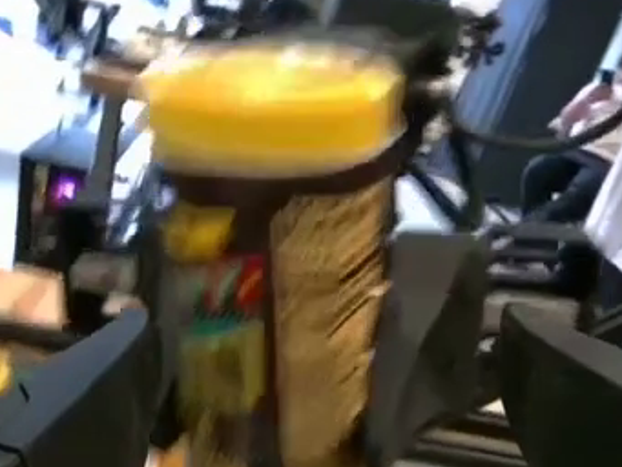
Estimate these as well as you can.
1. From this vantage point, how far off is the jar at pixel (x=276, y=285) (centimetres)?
Approx. 11.4 centimetres
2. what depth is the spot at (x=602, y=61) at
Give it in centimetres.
Approx. 359.7 centimetres
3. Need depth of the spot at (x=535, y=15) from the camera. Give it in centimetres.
Approx. 356.7 centimetres
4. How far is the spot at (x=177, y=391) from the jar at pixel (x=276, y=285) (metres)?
Approx. 0.039 metres
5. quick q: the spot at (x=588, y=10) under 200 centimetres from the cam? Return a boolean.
False
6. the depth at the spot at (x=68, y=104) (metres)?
Approx. 3.668 metres
